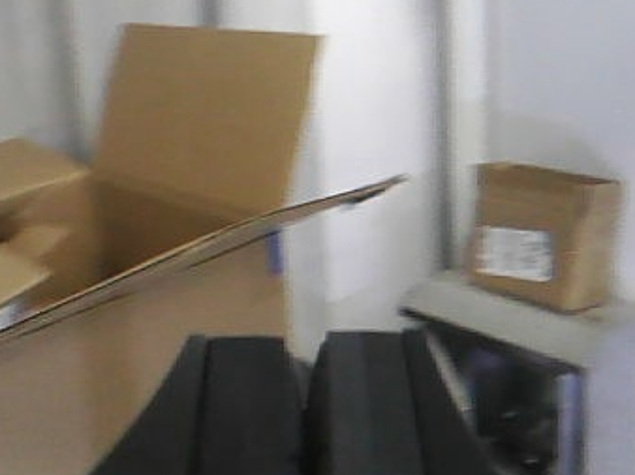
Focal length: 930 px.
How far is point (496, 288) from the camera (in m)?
1.521
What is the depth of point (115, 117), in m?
1.327
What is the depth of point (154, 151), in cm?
123.8
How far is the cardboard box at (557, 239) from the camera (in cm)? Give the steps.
True size ~ 21.2 cm
Opposite edges: (476, 229), (612, 246)
Size in the image = sqrt((612 - 476)**2 + (246 - 229)**2) = 137 px
Depth = focal length * true size / size in the image = 930 * 21.2 / 137 = 143.9 cm
